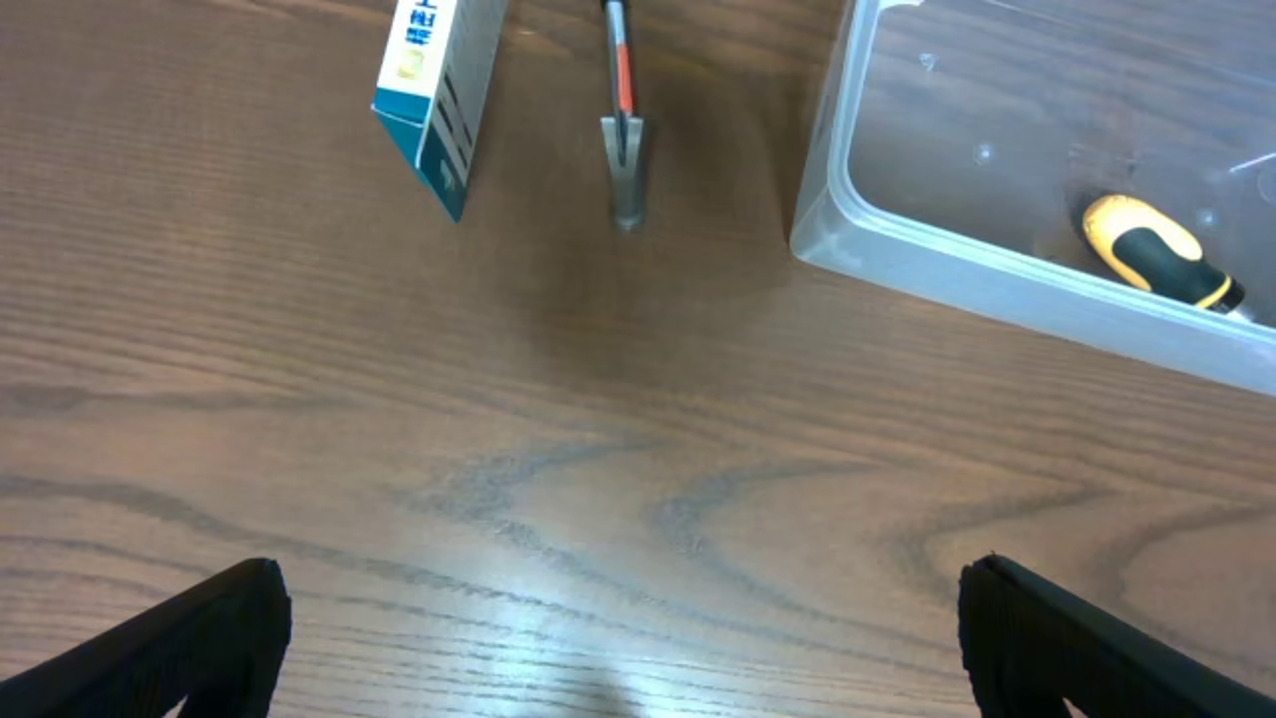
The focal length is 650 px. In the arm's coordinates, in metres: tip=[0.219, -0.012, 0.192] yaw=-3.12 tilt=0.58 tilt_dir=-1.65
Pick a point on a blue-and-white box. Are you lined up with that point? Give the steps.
Blue-and-white box: at (445, 30)
Where the gripper would land: (609, 487)
Offset right in the picture ≈ -0.065 m
Offset up in the picture ≈ 0.169 m
Picture right, in the arm's axes = (cos(yaw), sin(yaw)) = (cos(-3.12), sin(-3.12)) = (-1.000, -0.022)
Picture up, in the arm's axes = (-sin(yaw), cos(yaw)) = (0.022, -1.000)
Move = offset right * picture right + offset up * picture up = -0.065 * (-1.000, -0.022) + 0.169 * (0.022, -1.000) = (0.069, -0.168) m
Goal = tip + move = (0.219, -0.012) + (0.069, -0.168) = (0.288, -0.180) m
Length of the move = sqrt(0.069^2 + (-0.168)^2) = 0.182 m
Lined up (within 0.02 m)? 0.182 >= 0.02, so no
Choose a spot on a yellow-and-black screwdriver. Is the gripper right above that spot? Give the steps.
Yellow-and-black screwdriver: at (1145, 246)
Where the gripper would land: (609, 487)
Offset right in the picture ≈ 0.243 m
Offset up in the picture ≈ 0.112 m
Picture right, in the arm's axes = (cos(yaw), sin(yaw)) = (cos(-3.12), sin(-3.12)) = (-1.000, -0.022)
Picture up, in the arm's axes = (-sin(yaw), cos(yaw)) = (0.022, -1.000)
Move = offset right * picture right + offset up * picture up = 0.243 * (-1.000, -0.022) + 0.112 * (0.022, -1.000) = (-0.241, -0.117) m
Goal = tip + move = (0.219, -0.012) + (-0.241, -0.117) = (-0.022, -0.129) m
Length of the move = sqrt((-0.241)^2 + (-0.117)^2) = 0.268 m
Lined up (within 0.02 m)? 0.268 >= 0.02, so no
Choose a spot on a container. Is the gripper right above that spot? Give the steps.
Container: at (1011, 108)
Where the gripper would land: (609, 487)
Offset right in the picture ≈ 0.201 m
Offset up in the picture ≈ 0.191 m
Picture right, in the arm's axes = (cos(yaw), sin(yaw)) = (cos(-3.12), sin(-3.12)) = (-1.000, -0.022)
Picture up, in the arm's axes = (-sin(yaw), cos(yaw)) = (0.022, -1.000)
Move = offset right * picture right + offset up * picture up = 0.201 * (-1.000, -0.022) + 0.191 * (0.022, -1.000) = (-0.197, -0.195) m
Goal = tip + move = (0.219, -0.012) + (-0.197, -0.195) = (0.022, -0.207) m
Length of the move = sqrt((-0.197)^2 + (-0.195)^2) = 0.277 m
Lined up (within 0.02 m)? 0.277 >= 0.02, so no
